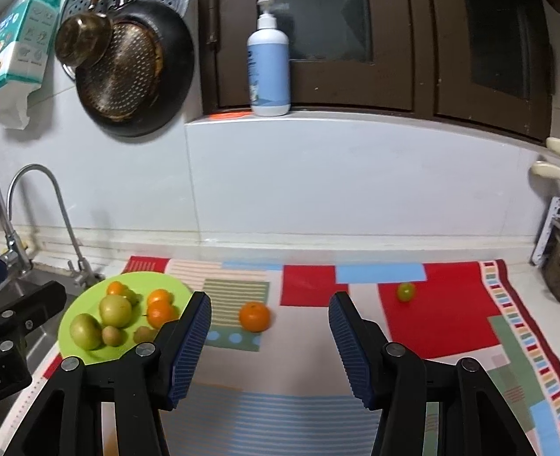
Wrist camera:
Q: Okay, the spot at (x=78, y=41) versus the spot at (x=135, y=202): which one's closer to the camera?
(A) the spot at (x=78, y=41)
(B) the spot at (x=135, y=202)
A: A
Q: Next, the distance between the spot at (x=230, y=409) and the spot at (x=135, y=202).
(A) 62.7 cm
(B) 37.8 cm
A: B
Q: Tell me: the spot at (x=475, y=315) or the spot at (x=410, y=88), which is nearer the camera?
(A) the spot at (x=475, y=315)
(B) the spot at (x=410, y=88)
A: A
